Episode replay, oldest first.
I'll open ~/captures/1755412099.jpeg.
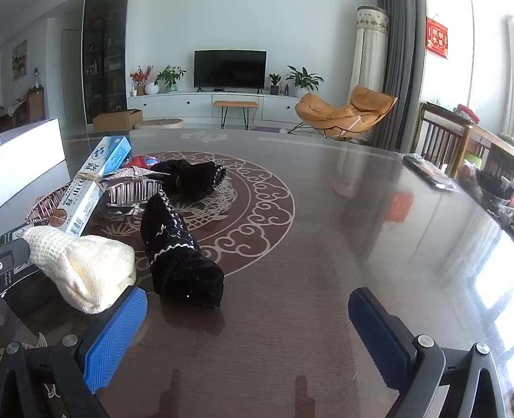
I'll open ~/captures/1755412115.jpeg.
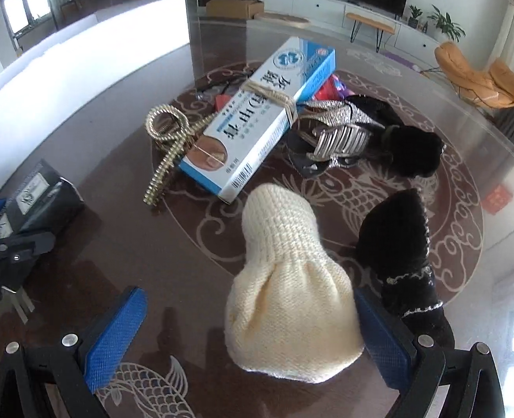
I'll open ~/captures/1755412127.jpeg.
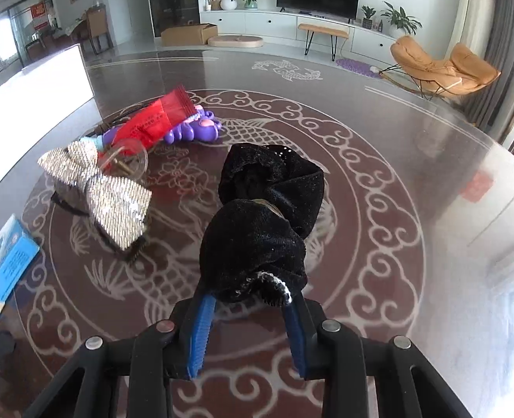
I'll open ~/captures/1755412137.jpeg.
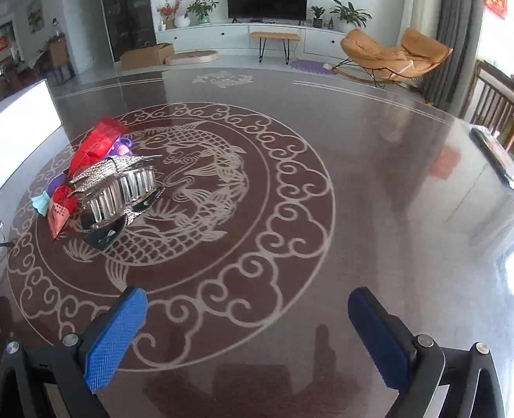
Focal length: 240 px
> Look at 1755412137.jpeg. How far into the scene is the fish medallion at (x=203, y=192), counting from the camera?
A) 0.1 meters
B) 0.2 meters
B
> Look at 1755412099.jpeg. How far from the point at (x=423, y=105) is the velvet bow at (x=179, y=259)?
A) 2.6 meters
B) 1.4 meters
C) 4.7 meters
A
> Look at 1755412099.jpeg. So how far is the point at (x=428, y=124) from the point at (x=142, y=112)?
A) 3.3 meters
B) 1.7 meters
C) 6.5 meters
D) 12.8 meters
A
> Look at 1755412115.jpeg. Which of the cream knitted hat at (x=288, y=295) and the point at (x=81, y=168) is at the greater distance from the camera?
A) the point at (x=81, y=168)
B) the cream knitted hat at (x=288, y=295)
A
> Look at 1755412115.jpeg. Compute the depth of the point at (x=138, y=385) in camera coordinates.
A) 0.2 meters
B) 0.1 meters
B
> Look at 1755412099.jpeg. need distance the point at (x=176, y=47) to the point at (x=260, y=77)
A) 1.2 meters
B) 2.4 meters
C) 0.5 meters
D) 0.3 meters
A
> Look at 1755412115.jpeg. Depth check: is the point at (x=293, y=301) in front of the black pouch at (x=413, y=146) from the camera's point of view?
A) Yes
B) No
A
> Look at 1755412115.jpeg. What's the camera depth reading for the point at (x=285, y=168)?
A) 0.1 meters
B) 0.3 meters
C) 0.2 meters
C
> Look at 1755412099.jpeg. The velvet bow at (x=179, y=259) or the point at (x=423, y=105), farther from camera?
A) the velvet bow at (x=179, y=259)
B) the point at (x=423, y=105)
B
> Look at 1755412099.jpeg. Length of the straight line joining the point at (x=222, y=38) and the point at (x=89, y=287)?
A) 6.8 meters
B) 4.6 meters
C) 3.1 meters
C
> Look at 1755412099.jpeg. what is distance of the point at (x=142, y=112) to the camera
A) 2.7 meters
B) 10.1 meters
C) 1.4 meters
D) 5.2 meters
A
